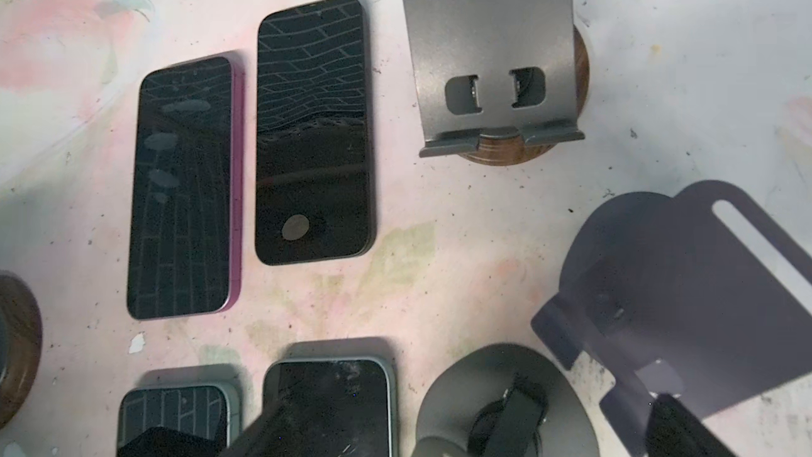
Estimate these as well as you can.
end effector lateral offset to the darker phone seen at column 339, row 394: Left: 61 millimetres
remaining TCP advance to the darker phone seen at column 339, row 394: 84 millimetres
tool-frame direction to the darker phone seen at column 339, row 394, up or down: Down
